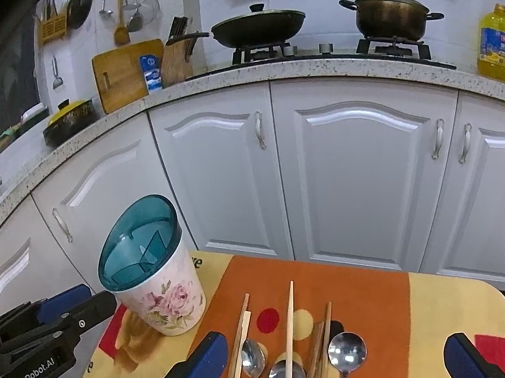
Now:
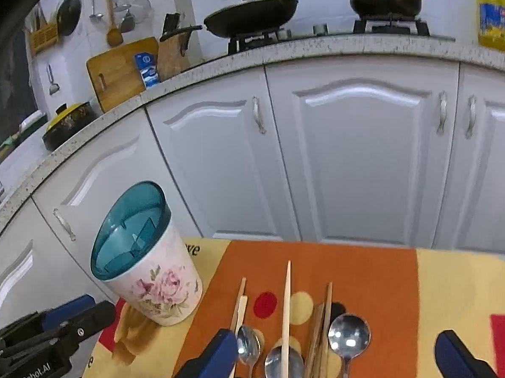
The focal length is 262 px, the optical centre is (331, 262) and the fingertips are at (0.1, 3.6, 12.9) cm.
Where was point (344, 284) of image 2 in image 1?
[342, 303]
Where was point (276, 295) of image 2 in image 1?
[279, 312]
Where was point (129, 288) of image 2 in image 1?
[139, 300]
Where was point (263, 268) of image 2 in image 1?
[265, 285]
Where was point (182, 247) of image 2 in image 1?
[190, 263]
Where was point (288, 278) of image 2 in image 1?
[291, 297]
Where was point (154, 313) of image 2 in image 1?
[160, 324]
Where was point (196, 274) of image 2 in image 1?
[200, 287]
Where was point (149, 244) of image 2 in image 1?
[162, 260]
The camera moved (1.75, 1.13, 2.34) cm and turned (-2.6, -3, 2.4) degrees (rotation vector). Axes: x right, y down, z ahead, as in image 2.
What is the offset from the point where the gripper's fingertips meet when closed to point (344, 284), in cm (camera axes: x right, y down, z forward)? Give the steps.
Same point in image 1: (342, 303)
Lens distortion: small
With the camera's turn undone = (342, 303) rotated by (2.6, 3, -2.4) degrees = (357, 290)
Shift in x = 357 - 344 = 13 px
Pixels from centre = 357 - 331 = 26 px
Depth = (focal length * move right - pixels from centre * move ahead) / shift = (262 * 1.75 - 26 * 2.34) / 13 = (458.5 - 60.84) / 13 = 397.66 / 13 = 30.6 cm
Right of the camera = (x - centre x) * depth / focal length = (344 - 331) * 30.6 / 262 = 1.5 cm
Down from the camera = (y - centre y) * depth / focal length = (284 - 262) * 30.6 / 262 = 2.6 cm
From the fingertips = (right, down, depth) - fingertips = (1.5, 2.6, 30.6) - (0.1, 3.6, 12.9) = (1.4, -1.0, 17.7) cm
Would closing now pinch that exact spot? no
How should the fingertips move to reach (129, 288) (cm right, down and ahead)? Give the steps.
Same point in image 1: (139, 300)
Lens distortion: too large to triangulate
Estimated depth ~ 20.8 cm
Right of the camera ~ -20.6 cm
Down from the camera ~ 2.7 cm
From the fingertips = (right, down, depth) - fingertips = (-20.6, 2.7, 20.8) - (0.1, 3.6, 12.9) = (-20.7, -0.9, 7.9) cm
Would closing now pinch that exact spot? no
